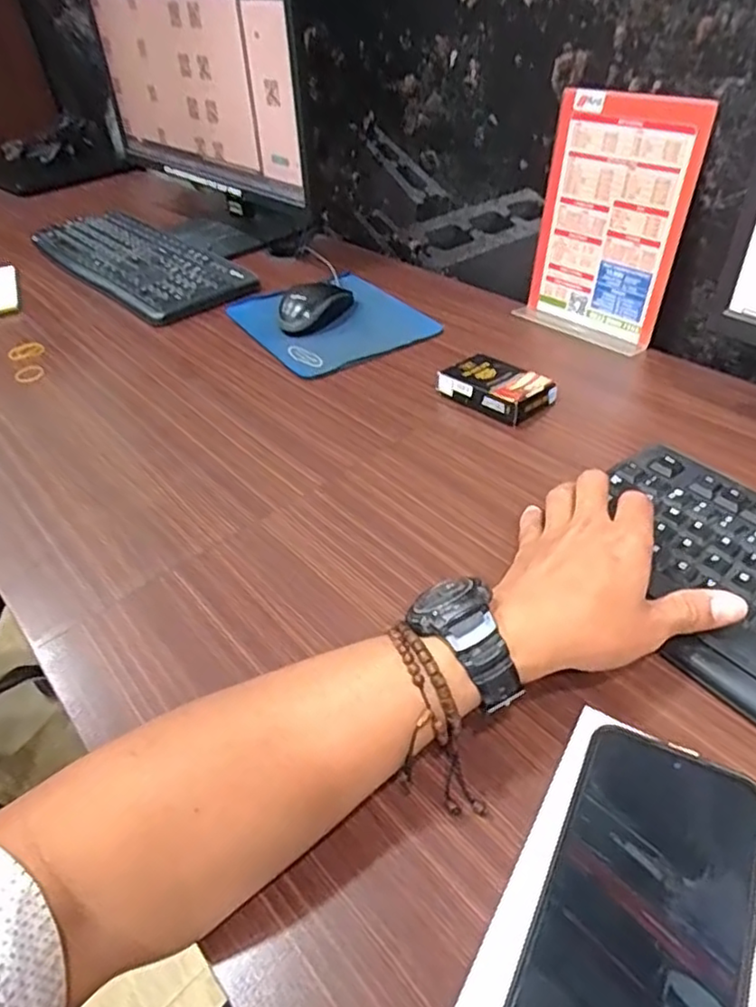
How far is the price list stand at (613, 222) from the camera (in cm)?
62.9
